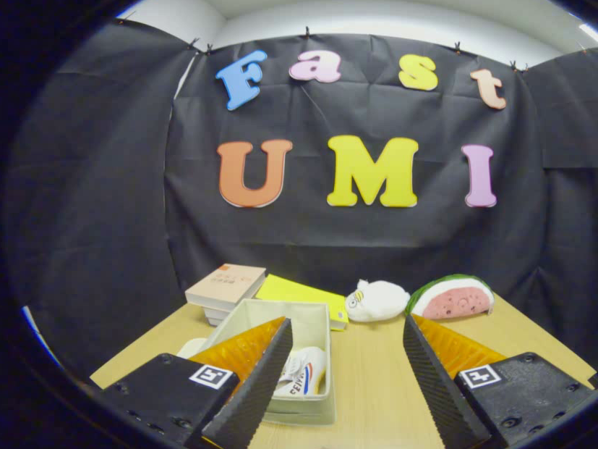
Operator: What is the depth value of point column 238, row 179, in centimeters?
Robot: ~81.6 centimeters
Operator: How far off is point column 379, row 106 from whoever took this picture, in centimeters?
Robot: ~70.0 centimeters
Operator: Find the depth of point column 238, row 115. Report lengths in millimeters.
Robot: ~788 millimeters
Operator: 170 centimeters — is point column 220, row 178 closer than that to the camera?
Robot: yes
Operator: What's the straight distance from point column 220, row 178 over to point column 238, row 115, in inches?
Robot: ~11.3 inches
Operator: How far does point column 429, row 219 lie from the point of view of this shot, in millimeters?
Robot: ~734 millimeters
